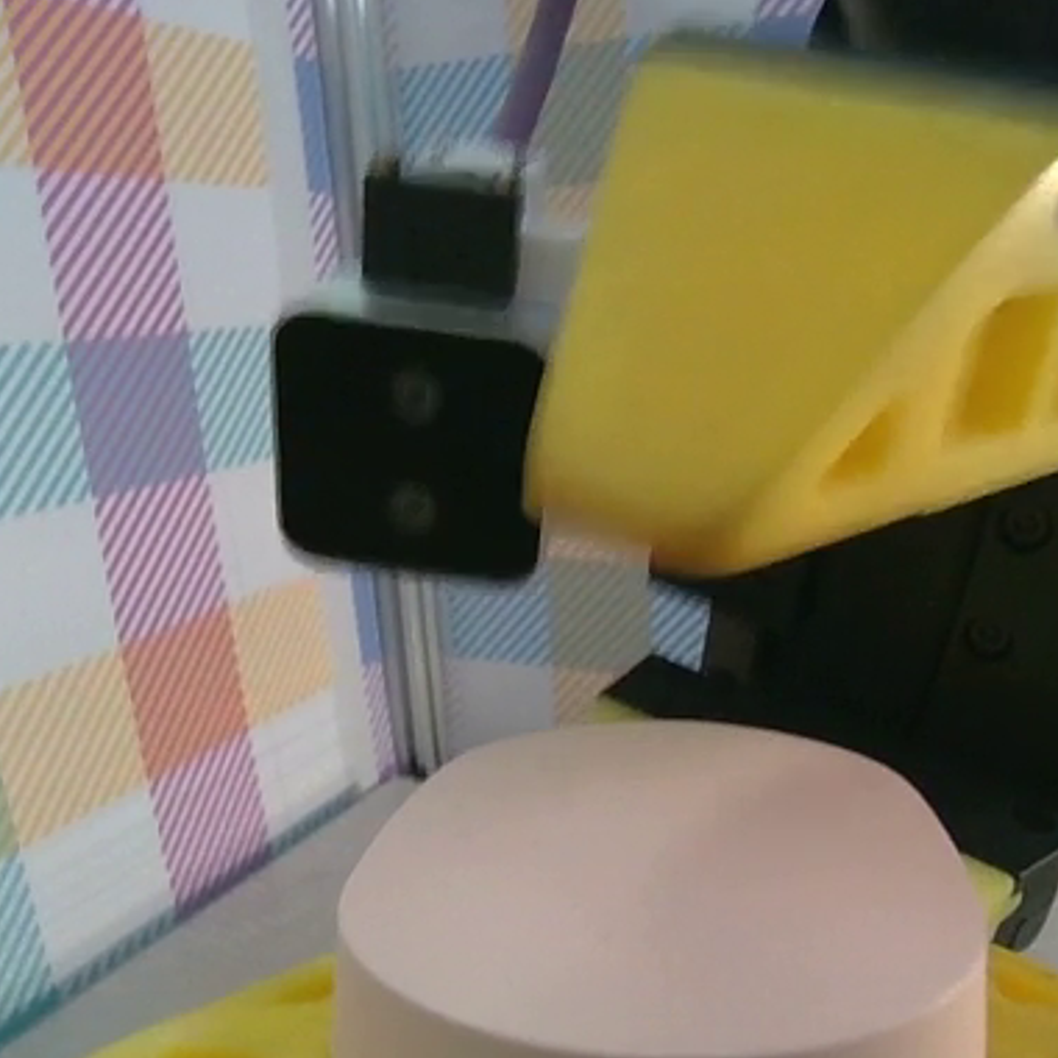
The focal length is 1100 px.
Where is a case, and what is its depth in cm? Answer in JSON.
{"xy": [664, 1000], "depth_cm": 5.2}
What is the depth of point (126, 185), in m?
0.626
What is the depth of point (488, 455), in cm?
16.2
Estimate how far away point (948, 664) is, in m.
0.147
